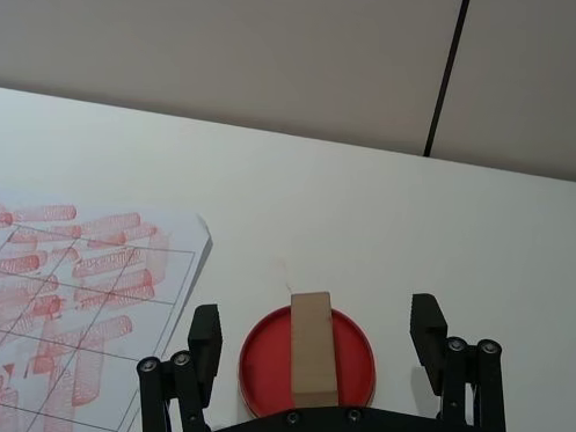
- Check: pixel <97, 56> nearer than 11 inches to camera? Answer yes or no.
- no
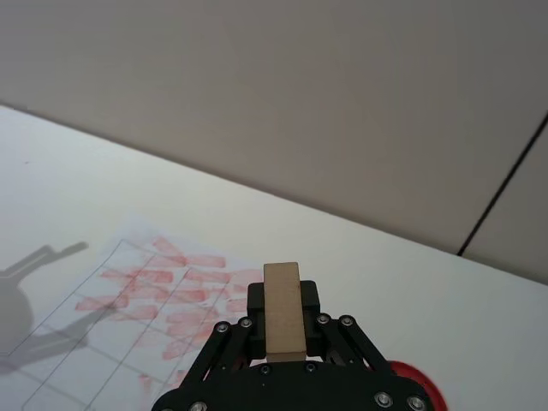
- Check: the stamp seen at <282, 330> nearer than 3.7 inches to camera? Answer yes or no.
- no
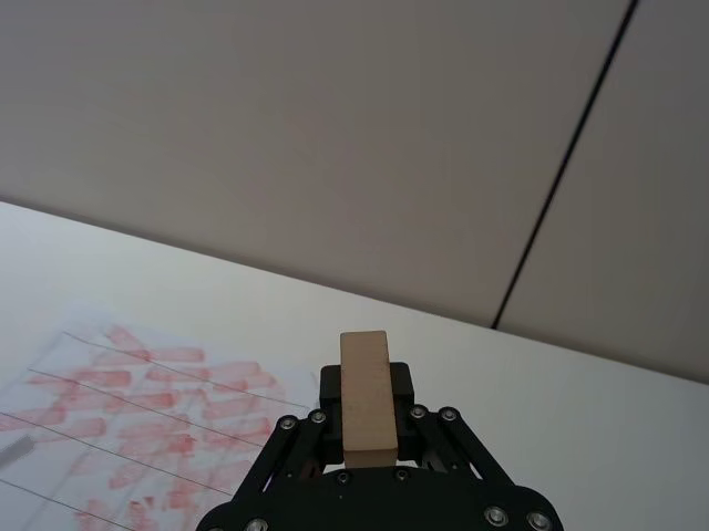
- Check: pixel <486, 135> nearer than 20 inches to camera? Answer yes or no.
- yes
